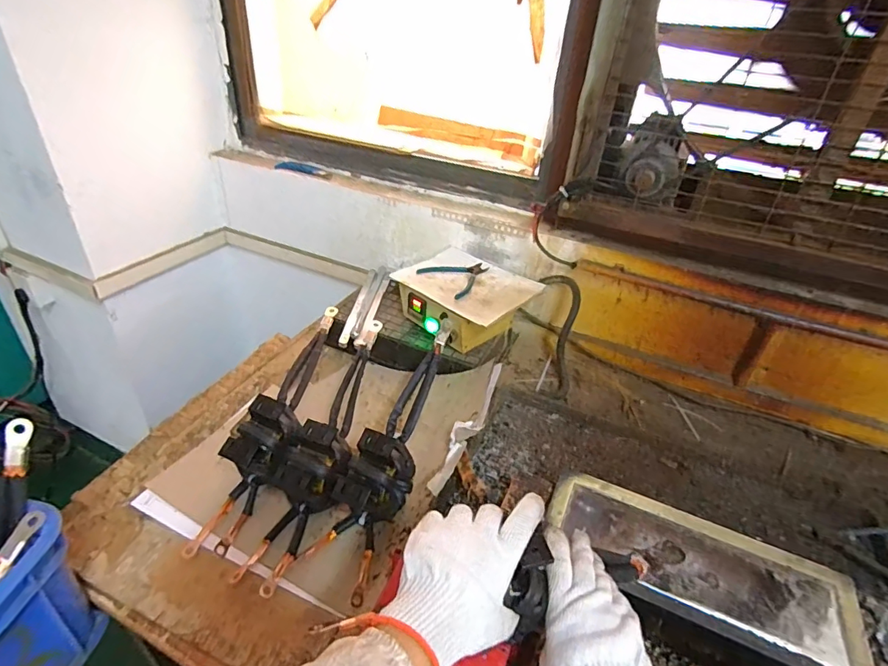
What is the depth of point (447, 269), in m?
0.98
